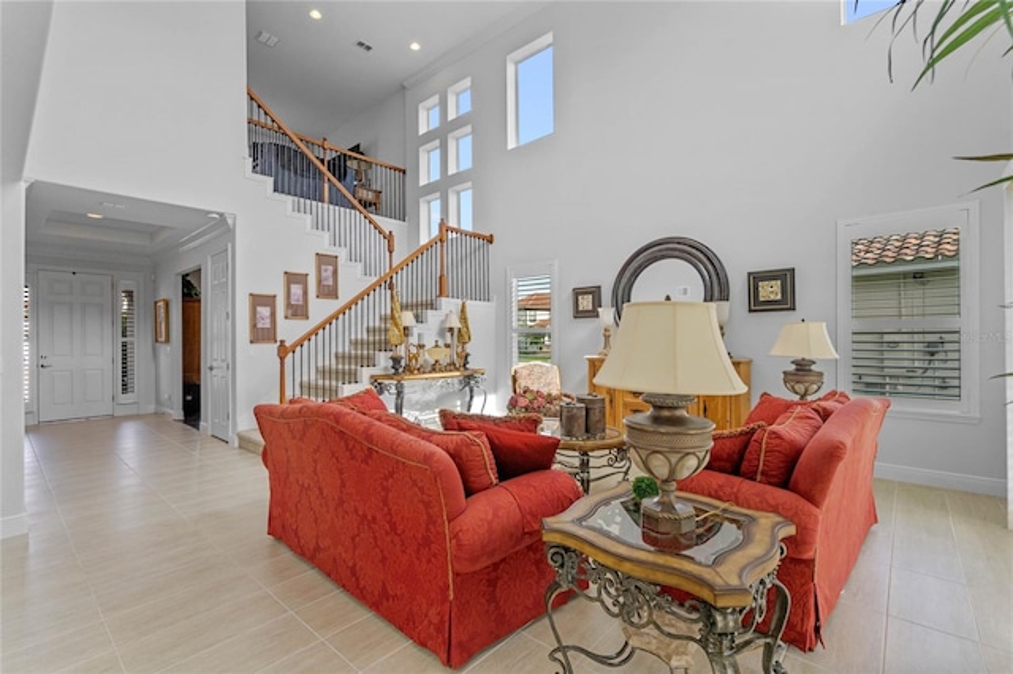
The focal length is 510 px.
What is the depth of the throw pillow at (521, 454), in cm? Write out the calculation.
Endpoints: (488, 442), (559, 442)
Actual size ≈ 34.0 cm
Size in pixels = 559 - 488 = 71 px
Depth = focal length * actual size / size in pixels = 510 * 34.0 / 71 = 244.2 cm
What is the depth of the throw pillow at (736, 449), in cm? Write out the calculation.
Endpoints: (759, 422), (729, 474)
Actual size ≈ 29.1 cm
Size in pixels = sqrt((759 - 729)^2 + (474 - 422)^2) = 60 px
Depth = focal length * actual size / size in pixels = 510 * 29.1 / 60 = 247.3 cm
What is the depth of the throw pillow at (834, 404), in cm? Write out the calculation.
Endpoints: (817, 413), (845, 391)
Actual size ≈ 19.8 cm
Size in pixels = sqrt((845 - 817)^2 + (413 - 391)^2) = 36 px
Depth = focal length * actual size / size in pixels = 510 * 19.8 / 36 = 280.5 cm
